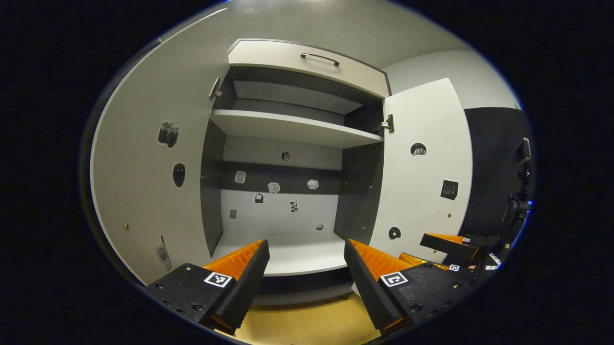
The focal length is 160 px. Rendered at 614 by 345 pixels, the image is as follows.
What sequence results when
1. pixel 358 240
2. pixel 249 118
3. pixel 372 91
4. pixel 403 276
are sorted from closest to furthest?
pixel 403 276, pixel 249 118, pixel 372 91, pixel 358 240

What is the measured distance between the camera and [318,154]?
2.033 ft

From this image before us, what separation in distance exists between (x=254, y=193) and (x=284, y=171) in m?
0.152

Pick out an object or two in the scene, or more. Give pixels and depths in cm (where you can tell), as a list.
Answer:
- dark handle [320,57]
- shoe cabinet [288,125]: 34.3 cm

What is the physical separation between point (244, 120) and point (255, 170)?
301 millimetres

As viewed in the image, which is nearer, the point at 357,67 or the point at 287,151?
the point at 357,67

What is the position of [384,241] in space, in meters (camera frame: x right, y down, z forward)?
(0.222, 0.215, 0.357)

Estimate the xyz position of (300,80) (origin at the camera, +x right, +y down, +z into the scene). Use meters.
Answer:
(-0.018, -0.286, 0.338)

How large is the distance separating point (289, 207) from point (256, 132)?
0.350 metres

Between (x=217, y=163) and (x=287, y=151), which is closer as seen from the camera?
(x=217, y=163)

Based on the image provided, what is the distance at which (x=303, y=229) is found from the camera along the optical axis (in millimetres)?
621

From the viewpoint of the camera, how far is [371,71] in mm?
354

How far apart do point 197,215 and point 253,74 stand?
39.6 cm

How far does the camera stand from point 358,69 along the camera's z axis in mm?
337

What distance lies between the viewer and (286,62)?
0.276 m

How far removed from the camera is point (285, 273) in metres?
0.317

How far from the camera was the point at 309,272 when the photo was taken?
34.4 cm

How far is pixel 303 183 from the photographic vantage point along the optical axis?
24.07 inches
